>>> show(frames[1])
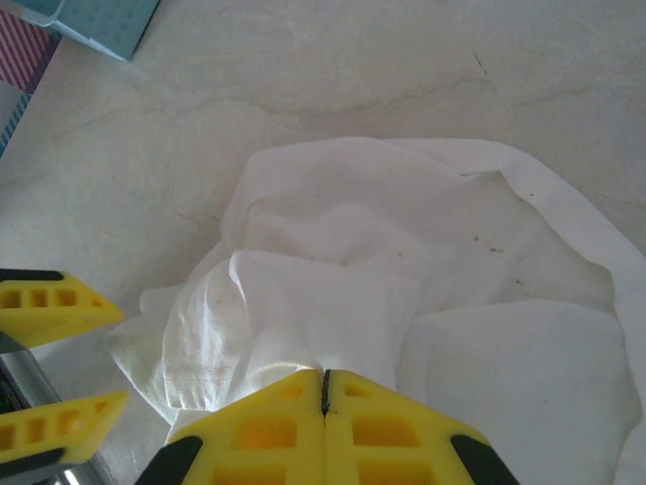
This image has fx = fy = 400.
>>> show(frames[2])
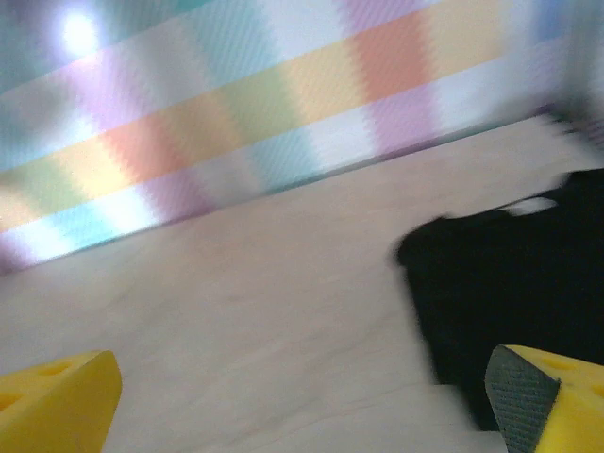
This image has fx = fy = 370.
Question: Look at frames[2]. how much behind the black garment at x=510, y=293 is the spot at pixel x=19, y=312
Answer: Behind the black garment at x=510, y=293, at a greater camera distance, sits the spot at pixel x=19, y=312, by 28.1 centimeters.

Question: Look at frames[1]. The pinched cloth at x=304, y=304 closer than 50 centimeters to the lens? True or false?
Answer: true

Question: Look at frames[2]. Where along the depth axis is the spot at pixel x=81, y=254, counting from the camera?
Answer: The picture puts the spot at pixel x=81, y=254 at a depth of 61.4 centimeters.

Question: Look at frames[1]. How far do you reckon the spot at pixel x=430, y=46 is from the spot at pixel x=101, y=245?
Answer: As the crow flies, the spot at pixel x=430, y=46 to the spot at pixel x=101, y=245 is 36.1 centimeters.

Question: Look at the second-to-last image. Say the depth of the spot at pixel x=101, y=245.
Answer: Seen from the camera, the spot at pixel x=101, y=245 lies at a depth of 40.9 centimeters.

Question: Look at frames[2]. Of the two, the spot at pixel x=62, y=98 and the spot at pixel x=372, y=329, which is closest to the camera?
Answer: Measured from the camera, the closer of the spot at pixel x=62, y=98 and the spot at pixel x=372, y=329 is the spot at pixel x=372, y=329.

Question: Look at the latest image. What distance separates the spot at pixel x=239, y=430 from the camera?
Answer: The spot at pixel x=239, y=430 is at a depth of 30.7 centimeters.

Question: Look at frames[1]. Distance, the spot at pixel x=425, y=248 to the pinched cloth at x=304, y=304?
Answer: Measured point to point, the spot at pixel x=425, y=248 and the pinched cloth at x=304, y=304 are 9.1 centimeters apart.

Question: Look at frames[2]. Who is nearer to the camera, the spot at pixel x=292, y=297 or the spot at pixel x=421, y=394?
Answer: Between the spot at pixel x=292, y=297 and the spot at pixel x=421, y=394, the one more in the foreground is the spot at pixel x=421, y=394.

